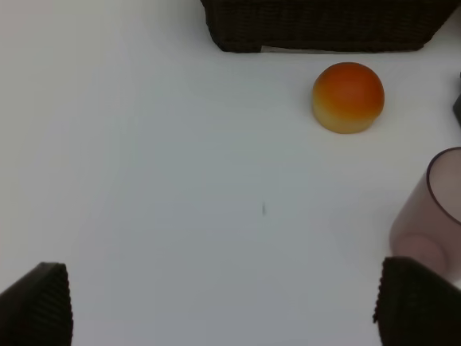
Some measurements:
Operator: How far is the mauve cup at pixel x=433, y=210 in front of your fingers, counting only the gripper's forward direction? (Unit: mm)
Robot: 167 millimetres
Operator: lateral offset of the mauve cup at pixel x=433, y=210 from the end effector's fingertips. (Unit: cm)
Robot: 13.8 centimetres to the right
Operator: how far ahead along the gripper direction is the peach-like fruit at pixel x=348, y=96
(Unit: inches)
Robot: 12.7 inches
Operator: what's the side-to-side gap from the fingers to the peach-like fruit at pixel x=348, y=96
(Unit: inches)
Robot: 4.9 inches to the right
